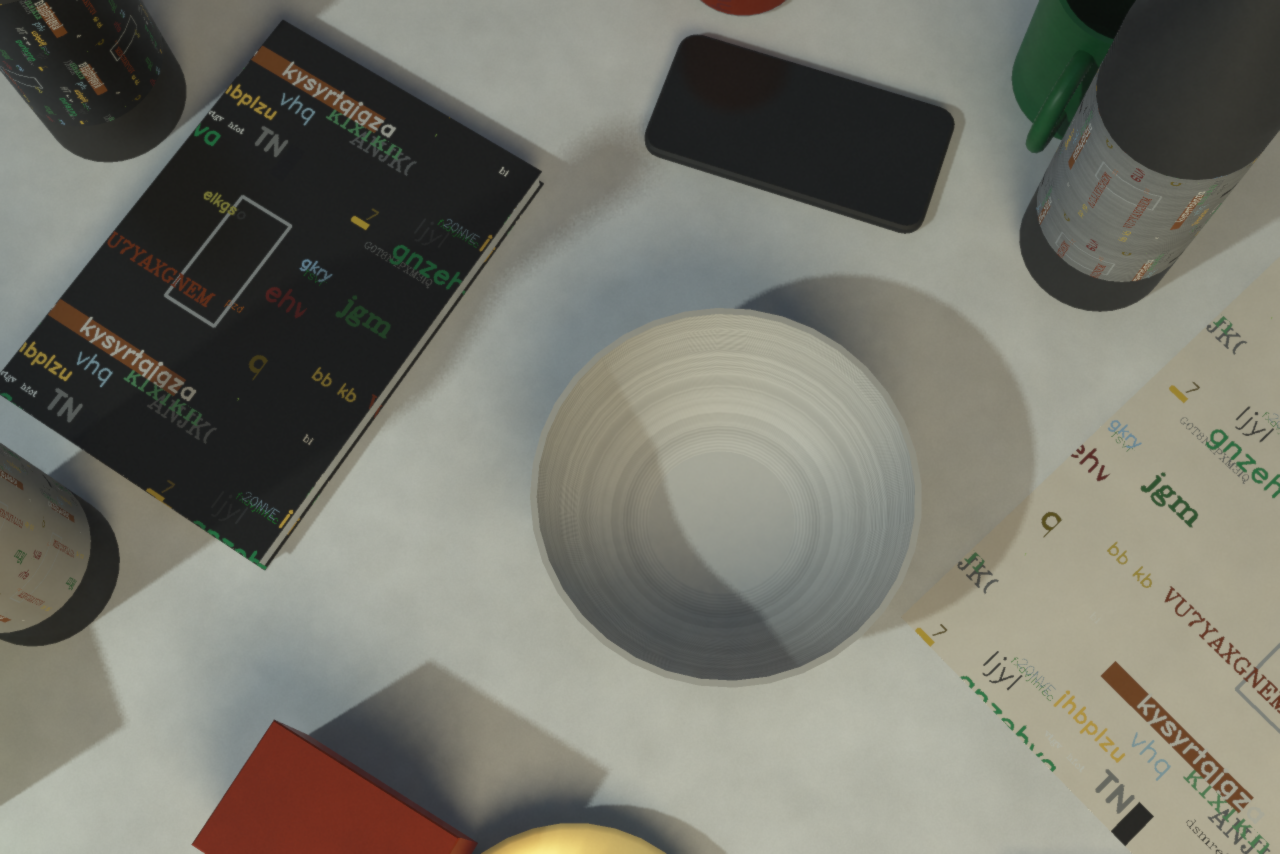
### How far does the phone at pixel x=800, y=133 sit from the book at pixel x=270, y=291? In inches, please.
11.1

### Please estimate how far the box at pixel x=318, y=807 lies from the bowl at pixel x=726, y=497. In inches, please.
9.4

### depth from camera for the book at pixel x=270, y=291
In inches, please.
30.6

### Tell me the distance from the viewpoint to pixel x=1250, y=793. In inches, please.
28.1

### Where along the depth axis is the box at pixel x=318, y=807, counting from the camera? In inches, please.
25.8

